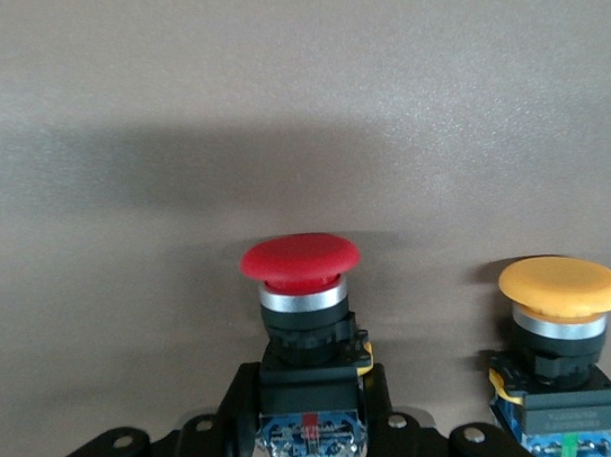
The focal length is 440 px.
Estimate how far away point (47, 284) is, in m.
0.160
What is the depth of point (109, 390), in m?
0.169
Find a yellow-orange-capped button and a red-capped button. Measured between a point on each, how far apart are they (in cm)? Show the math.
Yellow-orange-capped button: pixel (574, 290), depth ≈ 13.8 cm
Red-capped button: pixel (300, 265), depth ≈ 13.2 cm
Offset across the image ≈ 8.7 cm
Depth offset = 13.8 - 13.2 = 0.6 cm
Total distance = √(offset across the image² + depth offset²) = √(8.7² + 0.6²) = 8.7 cm
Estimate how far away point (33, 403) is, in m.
0.169
